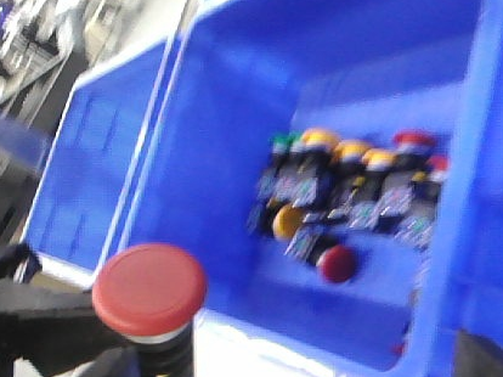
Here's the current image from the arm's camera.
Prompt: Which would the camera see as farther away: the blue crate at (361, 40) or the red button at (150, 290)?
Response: Farther: the blue crate

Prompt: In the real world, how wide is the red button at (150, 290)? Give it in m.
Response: Around 0.039 m across.

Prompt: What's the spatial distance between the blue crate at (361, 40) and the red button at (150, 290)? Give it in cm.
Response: About 45.8 cm, straight-line.

